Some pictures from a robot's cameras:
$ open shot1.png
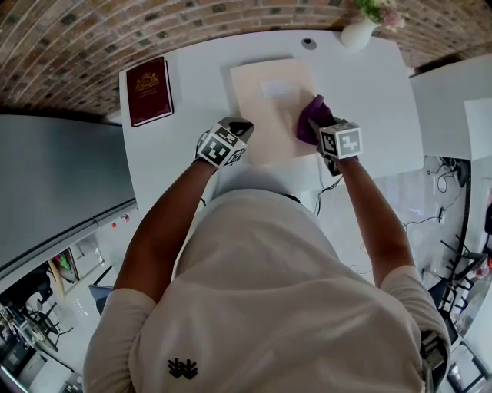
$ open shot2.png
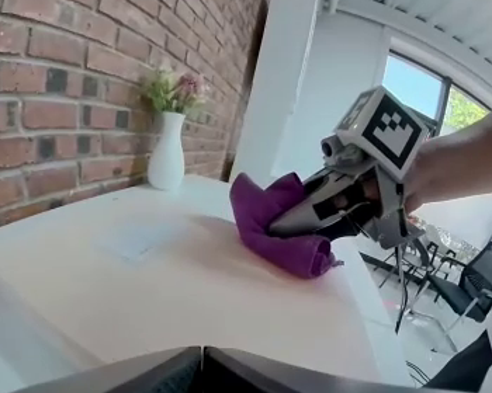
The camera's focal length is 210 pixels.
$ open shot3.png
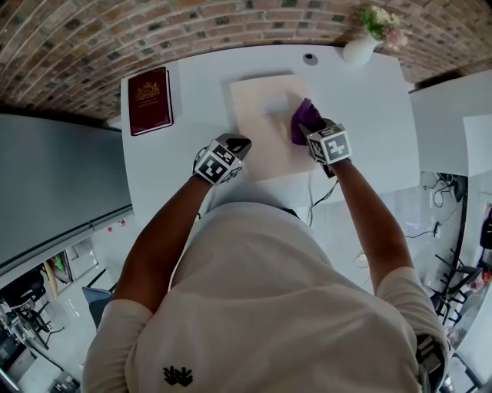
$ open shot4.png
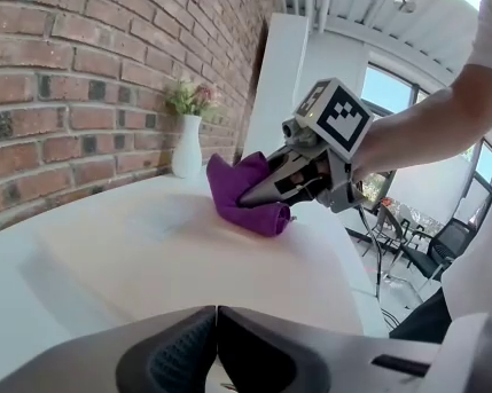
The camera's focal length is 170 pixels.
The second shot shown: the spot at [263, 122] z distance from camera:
1330 mm.
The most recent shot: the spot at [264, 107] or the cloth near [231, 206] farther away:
The spot at [264, 107].
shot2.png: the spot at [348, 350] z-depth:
197 mm.
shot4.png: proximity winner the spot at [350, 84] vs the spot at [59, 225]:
The spot at [59, 225].
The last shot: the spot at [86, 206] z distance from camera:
268 mm.
